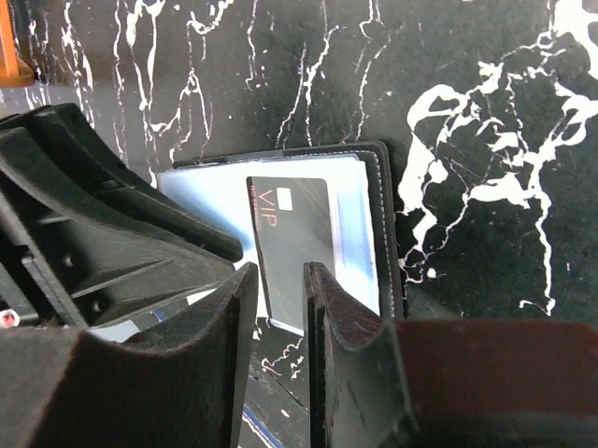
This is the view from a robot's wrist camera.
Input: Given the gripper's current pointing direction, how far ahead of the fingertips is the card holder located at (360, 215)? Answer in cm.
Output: Approximately 2.0 cm
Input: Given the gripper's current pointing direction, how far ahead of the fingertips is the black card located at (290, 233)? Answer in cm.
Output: Approximately 3.3 cm
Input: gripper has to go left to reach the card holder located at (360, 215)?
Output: No
